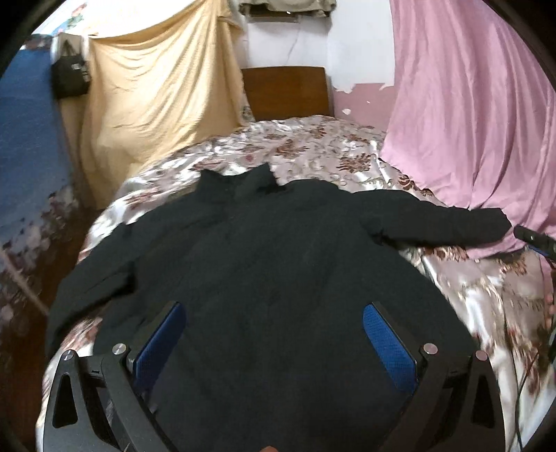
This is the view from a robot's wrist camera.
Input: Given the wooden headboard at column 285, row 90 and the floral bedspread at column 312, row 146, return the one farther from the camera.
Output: The wooden headboard is the farther one.
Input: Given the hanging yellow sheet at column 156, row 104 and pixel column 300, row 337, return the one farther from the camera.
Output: The hanging yellow sheet at column 156, row 104 is the farther one.
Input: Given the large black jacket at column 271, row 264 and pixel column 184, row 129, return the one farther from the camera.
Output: Pixel column 184, row 129 is the farther one.
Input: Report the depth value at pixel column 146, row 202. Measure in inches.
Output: Around 21.4 inches.
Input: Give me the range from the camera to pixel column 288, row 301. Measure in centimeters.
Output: The camera is 28.7 centimeters from pixel column 288, row 301.
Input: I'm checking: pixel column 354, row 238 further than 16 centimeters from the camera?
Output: Yes.
